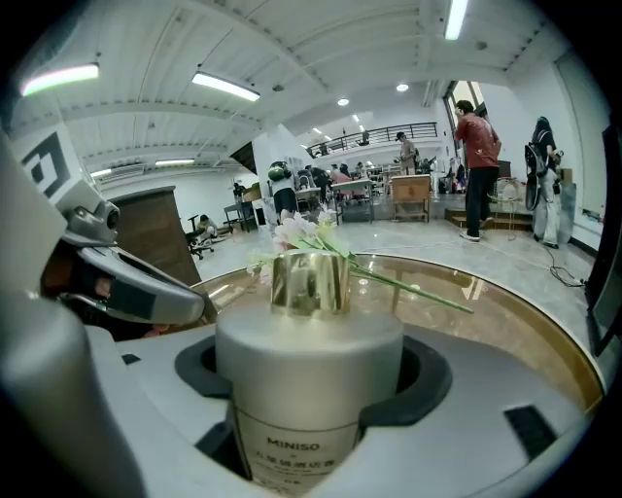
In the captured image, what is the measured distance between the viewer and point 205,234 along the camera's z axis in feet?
10.555

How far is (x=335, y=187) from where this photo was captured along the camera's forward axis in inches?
99.91

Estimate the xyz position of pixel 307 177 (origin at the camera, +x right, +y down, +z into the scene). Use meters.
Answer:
(-0.017, -1.516, 3.092)

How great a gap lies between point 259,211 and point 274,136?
194.9 cm

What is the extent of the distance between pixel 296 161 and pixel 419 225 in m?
4.479

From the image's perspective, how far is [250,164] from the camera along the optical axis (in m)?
4.713

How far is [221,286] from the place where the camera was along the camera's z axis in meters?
0.287

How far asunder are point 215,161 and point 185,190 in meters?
1.448

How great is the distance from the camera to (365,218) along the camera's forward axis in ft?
8.912

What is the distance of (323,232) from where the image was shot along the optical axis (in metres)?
0.241

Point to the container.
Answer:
(309, 349)

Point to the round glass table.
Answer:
(530,327)

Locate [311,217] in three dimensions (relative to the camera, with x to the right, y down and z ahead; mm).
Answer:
(69, -625, 3214)

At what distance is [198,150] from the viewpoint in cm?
315.6

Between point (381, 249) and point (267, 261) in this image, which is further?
point (381, 249)

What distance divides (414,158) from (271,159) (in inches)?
131.67

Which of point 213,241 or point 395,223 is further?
point 213,241

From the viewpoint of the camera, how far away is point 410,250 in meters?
1.208

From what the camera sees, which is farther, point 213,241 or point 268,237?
point 213,241
